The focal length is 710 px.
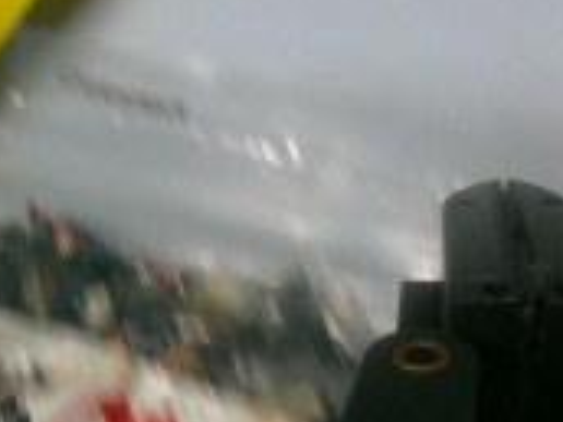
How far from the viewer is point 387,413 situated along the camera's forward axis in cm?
6.4

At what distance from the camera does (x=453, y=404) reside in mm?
64

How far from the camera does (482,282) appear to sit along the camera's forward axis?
0.080m

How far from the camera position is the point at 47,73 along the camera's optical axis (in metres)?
0.228

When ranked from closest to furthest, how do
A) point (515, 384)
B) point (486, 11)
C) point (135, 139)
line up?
1. point (515, 384)
2. point (486, 11)
3. point (135, 139)

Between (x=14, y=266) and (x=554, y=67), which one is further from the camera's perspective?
(x=14, y=266)

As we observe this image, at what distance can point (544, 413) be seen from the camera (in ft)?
0.248

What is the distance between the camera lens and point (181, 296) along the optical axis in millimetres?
172

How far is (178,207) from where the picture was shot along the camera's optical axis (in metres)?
0.186

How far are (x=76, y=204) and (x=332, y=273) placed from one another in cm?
7.4

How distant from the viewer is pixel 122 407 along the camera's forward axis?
0.163m

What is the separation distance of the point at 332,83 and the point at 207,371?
79mm

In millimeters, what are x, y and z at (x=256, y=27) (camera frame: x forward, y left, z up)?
(208, 6, 52)

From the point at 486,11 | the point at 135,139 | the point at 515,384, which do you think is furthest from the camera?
the point at 135,139

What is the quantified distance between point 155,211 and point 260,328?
4.6 centimetres

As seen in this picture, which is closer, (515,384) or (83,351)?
(515,384)

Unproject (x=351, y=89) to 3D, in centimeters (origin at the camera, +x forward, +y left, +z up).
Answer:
(18.5, -1.9, 3.1)

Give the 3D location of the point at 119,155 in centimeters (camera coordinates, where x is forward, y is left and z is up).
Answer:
(20.2, 4.1, 1.5)

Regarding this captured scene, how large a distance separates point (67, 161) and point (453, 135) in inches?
4.14

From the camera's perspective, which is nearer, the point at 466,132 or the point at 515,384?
the point at 515,384

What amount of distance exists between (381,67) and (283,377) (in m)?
0.084

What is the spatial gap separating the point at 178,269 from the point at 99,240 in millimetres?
25

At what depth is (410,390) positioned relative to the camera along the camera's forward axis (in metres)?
0.067
